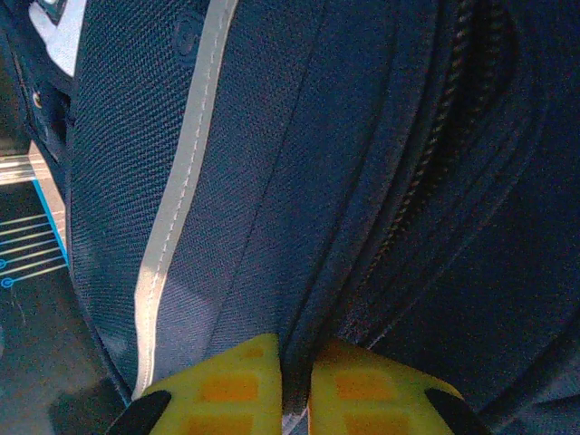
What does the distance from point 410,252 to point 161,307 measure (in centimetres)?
10.2

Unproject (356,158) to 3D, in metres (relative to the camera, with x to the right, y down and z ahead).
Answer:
(0.013, -0.012, 0.069)

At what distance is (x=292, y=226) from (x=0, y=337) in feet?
2.421

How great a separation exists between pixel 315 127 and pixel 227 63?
1.18 inches

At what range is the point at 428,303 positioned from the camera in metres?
0.083

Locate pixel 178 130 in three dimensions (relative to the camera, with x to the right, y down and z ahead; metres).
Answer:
(-0.034, -0.028, 0.108)

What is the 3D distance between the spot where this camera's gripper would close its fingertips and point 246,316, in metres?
0.020

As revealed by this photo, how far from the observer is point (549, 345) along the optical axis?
7.2 centimetres

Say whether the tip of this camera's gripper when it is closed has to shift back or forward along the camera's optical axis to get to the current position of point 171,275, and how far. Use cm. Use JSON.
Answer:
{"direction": "forward", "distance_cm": 3.5}

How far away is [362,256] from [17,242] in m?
0.786

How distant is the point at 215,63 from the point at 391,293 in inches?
2.79

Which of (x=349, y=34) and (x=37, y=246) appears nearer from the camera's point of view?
(x=349, y=34)

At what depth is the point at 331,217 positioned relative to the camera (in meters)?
0.074

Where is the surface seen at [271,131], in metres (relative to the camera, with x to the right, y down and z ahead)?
(-0.005, -0.022, 0.086)

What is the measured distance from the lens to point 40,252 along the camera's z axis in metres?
0.673

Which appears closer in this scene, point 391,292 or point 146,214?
point 391,292

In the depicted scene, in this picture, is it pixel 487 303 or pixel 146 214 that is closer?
pixel 487 303

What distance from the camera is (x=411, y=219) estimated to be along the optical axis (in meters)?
0.073

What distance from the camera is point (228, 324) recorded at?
112 millimetres

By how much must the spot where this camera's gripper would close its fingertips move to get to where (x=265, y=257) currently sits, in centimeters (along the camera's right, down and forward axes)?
(-0.8, -2.5, 0.2)

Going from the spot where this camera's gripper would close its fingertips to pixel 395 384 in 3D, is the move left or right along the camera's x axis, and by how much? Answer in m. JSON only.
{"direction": "right", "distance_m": 0.018}

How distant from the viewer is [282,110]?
0.271 feet

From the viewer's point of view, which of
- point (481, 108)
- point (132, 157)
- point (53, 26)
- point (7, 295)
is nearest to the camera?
point (481, 108)

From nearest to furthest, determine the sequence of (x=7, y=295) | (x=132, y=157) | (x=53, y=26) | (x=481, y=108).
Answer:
1. (x=481, y=108)
2. (x=132, y=157)
3. (x=53, y=26)
4. (x=7, y=295)

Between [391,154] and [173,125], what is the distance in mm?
73

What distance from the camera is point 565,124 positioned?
6.1 cm

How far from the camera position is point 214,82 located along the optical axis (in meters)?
0.092
